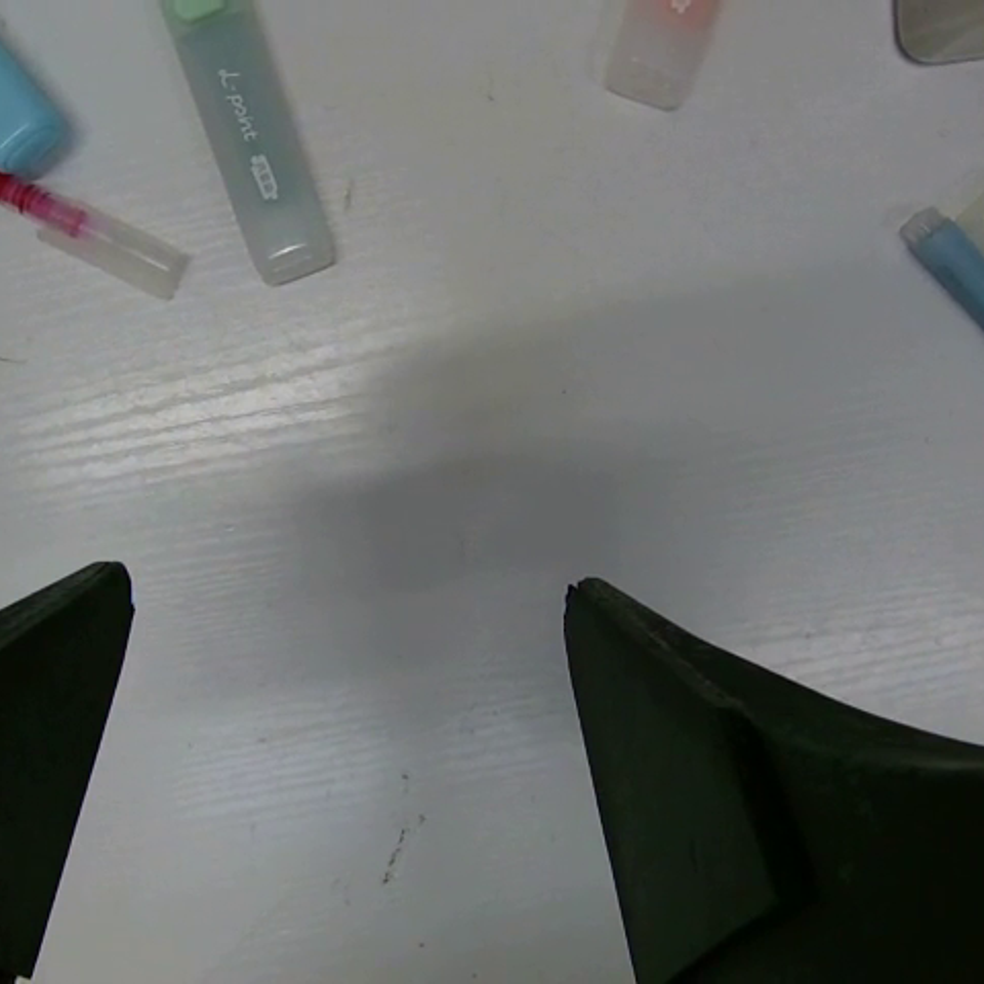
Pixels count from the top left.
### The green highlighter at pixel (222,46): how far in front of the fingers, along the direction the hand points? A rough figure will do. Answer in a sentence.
It's 165 mm.

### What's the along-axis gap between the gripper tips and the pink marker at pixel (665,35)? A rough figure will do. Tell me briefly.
Estimated 169 mm.

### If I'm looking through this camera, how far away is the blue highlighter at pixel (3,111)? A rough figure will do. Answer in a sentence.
It's 223 mm away.

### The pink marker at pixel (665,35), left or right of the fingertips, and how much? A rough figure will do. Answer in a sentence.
My estimate is 89 mm to the right.

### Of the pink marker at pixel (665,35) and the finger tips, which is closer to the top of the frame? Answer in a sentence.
The pink marker at pixel (665,35) is closer to the top edge than the finger tips.

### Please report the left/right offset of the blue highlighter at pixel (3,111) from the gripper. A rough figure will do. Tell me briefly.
Probably 99 mm to the left.

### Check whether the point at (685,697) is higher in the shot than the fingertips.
No.

